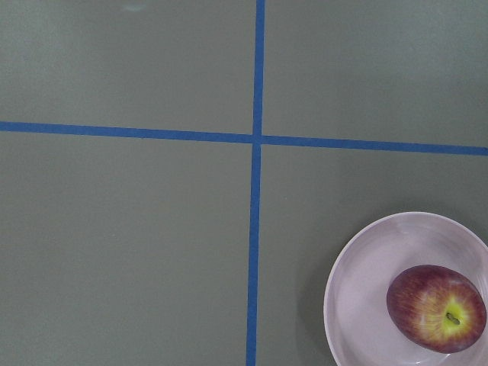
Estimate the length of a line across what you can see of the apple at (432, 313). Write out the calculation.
Physical size: about 7.3 cm
Opposite edges: (418, 344), (454, 271)
Size in the image = sqrt((454 - 418)^2 + (344 - 271)^2) = 81 px
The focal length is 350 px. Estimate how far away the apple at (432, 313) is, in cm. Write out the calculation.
Depth = focal length * physical size / size in the image = 350 * 7.3 / 81 = 31.5 cm
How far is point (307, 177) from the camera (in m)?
0.389
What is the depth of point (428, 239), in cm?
38.5
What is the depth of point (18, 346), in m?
0.347
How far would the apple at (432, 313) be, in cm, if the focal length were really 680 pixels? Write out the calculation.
Depth = focal length * physical size / size in the image = 680 * 7.3 / 81 = 61.3 cm
